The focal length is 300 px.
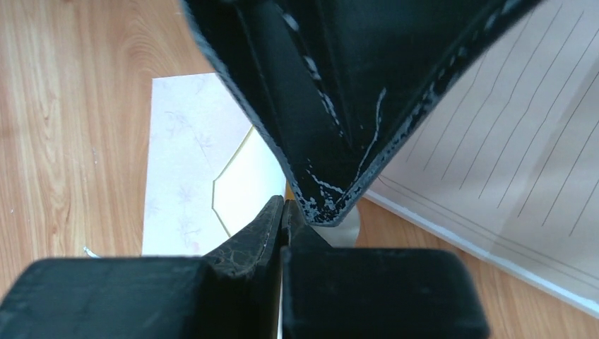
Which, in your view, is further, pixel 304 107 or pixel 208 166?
pixel 208 166

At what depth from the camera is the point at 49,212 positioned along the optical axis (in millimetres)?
235

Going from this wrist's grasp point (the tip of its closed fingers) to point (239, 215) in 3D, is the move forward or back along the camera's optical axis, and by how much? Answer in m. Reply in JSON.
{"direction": "forward", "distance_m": 0.046}

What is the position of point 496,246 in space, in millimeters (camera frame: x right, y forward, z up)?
(124, 185, -48)

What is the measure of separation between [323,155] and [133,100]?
0.197 metres

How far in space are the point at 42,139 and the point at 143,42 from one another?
11.2 centimetres

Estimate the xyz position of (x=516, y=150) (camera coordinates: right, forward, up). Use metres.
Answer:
(0.136, 0.186, 0.011)

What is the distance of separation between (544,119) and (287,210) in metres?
0.173

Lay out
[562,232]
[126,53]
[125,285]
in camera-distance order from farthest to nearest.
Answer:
[126,53], [562,232], [125,285]

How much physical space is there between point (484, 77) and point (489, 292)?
0.134 m

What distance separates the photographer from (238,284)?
4.5 cm

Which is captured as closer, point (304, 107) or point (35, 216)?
point (304, 107)

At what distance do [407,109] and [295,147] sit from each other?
1.30 inches

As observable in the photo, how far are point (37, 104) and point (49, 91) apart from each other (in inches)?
0.59

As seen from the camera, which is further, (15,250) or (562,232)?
(15,250)

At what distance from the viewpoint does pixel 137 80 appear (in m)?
0.225

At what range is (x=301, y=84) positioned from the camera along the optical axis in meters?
0.072

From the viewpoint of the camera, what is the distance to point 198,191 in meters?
0.216

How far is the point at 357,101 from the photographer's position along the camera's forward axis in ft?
0.229

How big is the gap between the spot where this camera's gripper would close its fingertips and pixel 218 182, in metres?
0.078

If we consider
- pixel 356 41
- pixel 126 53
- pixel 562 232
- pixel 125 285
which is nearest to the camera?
pixel 125 285

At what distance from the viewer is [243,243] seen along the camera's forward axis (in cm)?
9.0

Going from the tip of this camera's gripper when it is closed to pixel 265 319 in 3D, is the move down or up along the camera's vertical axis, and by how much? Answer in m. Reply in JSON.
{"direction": "down", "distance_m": 0.018}

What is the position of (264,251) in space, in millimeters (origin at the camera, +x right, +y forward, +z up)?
(-9, 84, -23)

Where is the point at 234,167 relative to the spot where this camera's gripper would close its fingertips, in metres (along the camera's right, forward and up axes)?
(-0.034, 0.046, 0.018)

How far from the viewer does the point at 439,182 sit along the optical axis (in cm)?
19.1

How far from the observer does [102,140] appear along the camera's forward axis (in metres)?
0.229
